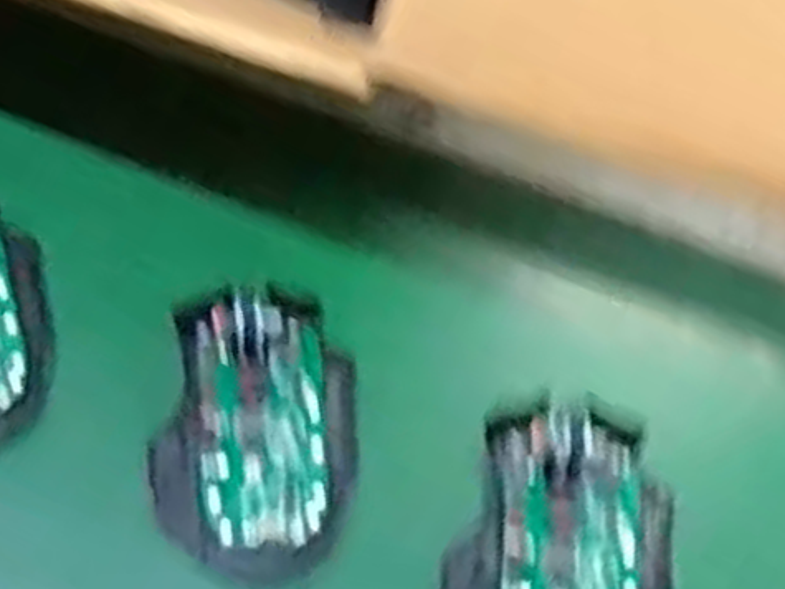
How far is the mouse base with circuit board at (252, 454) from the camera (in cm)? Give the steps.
Opposite edges: (250, 286), (250, 588)
Physical size: about 11.0 cm
Apparent size = 588 - 286 = 302 px
Focal length: about 1300 px
Depth = focal length * physical size / apparent size = 1300 * 11.0 / 302 = 47.4 cm
